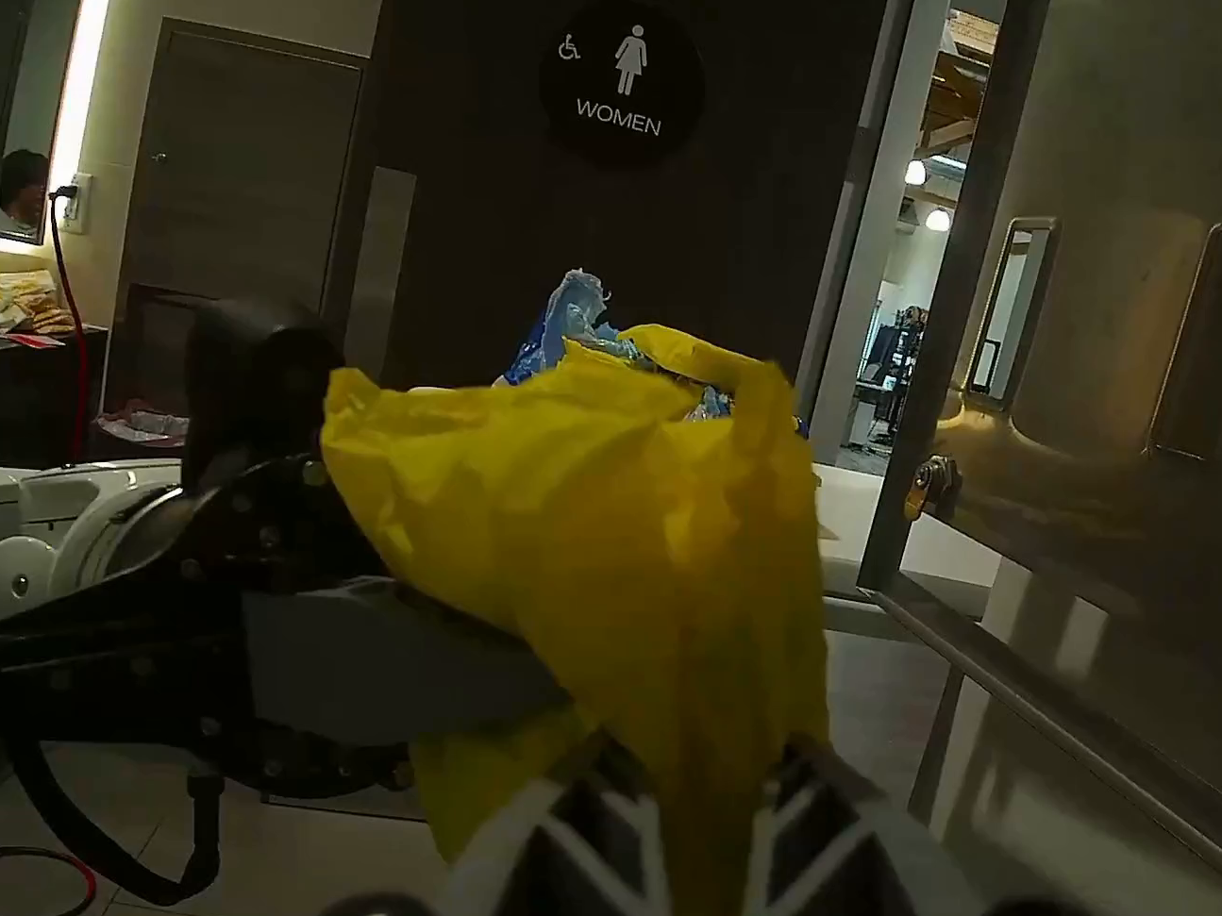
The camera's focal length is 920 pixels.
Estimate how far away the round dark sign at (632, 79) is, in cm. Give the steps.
True size ≈ 29.7 cm
Opposite edges: (541, 95), (701, 68)
Size in pixels = √((701 − 541)² + (95 − 68)²) = 162 px
Distance = focal length × true size ÷ size in pixels = 920 × 29.7 ÷ 162 = 168.7 cm
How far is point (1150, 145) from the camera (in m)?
0.35
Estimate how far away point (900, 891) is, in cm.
8.5
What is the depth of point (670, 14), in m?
1.62
